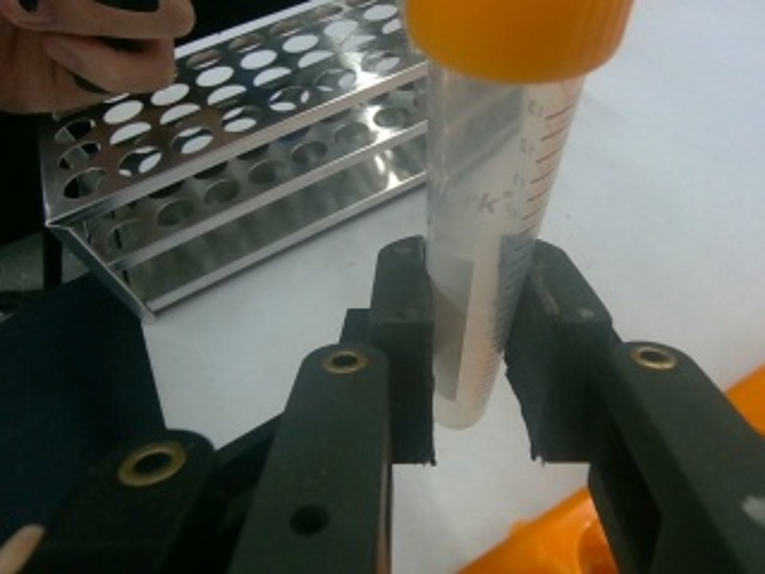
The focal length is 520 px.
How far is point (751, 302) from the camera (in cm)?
21.8
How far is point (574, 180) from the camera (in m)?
0.280
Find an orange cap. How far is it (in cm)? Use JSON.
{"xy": [505, 41], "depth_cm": 5.0}
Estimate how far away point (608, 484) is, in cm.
7.5
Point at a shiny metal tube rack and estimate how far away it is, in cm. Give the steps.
Position in the image: (297, 163)
Edge pixels: (192, 53), (286, 247)
Apparent size = sqrt((286 - 192)^2 + (247 - 53)^2) = 216 px
Actual size: about 11.5 cm
Distance = focal length * actual size / apparent size = 520 * 11.5 / 216 = 27.7 cm
